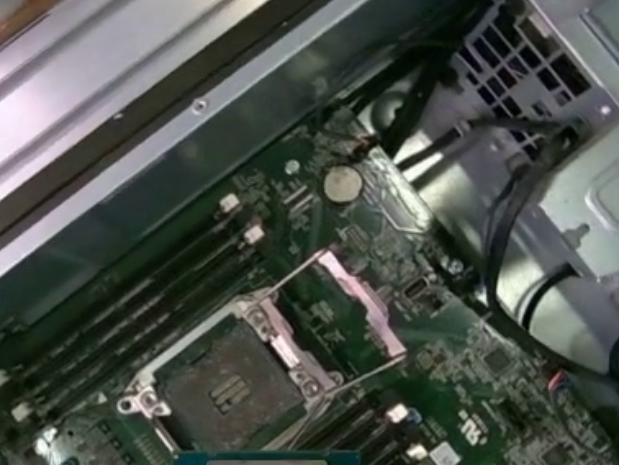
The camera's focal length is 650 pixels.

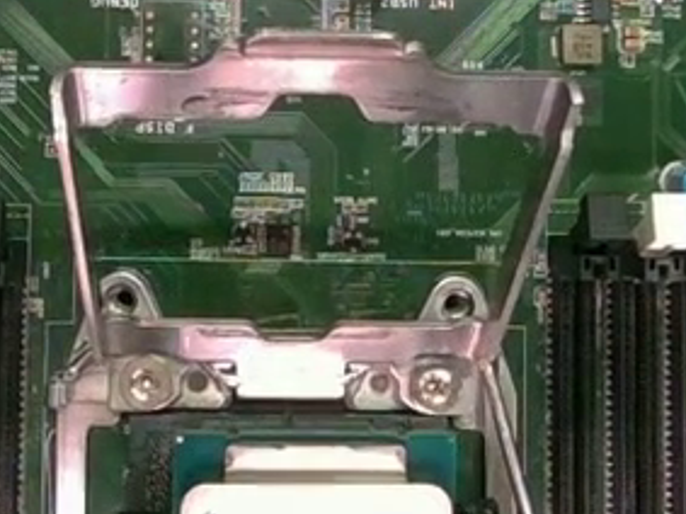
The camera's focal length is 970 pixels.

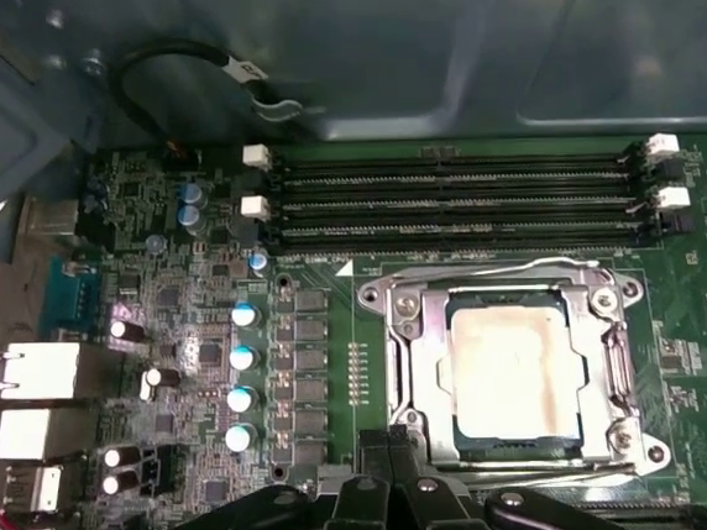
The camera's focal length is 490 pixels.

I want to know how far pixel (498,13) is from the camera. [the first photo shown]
31.5 cm
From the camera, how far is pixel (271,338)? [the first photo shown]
33.4 cm
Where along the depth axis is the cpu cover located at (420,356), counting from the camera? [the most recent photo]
16.8 cm
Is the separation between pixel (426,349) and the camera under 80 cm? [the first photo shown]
yes
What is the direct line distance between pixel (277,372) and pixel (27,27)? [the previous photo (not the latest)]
7.1 cm
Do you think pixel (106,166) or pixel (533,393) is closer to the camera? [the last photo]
pixel (533,393)
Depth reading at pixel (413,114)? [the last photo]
18.6 cm
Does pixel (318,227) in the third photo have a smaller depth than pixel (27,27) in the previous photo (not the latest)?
no
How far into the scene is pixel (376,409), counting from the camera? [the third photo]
16.9 cm
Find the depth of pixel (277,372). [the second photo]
15.7 cm
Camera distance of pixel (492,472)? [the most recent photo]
15.8 cm
